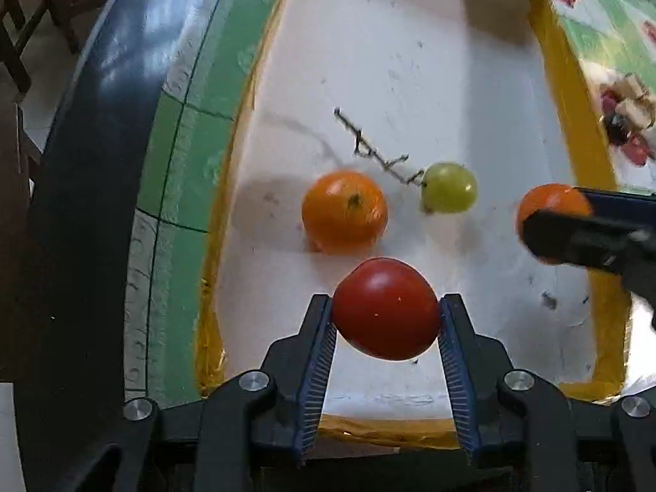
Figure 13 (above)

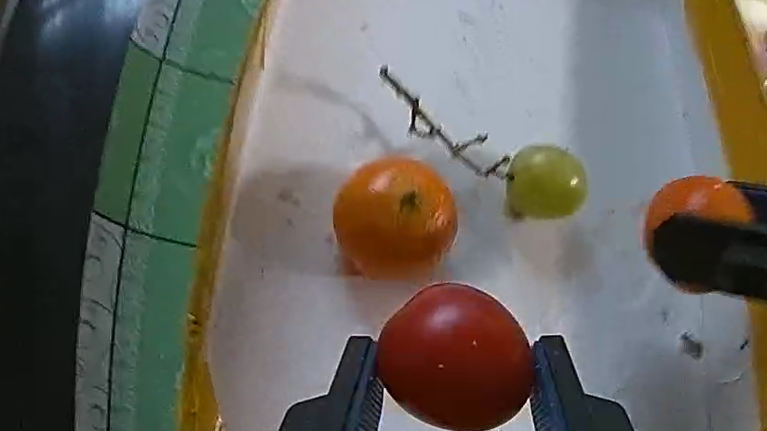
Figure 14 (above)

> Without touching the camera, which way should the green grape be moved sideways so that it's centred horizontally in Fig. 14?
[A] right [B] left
B
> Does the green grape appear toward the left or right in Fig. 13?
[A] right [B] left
A
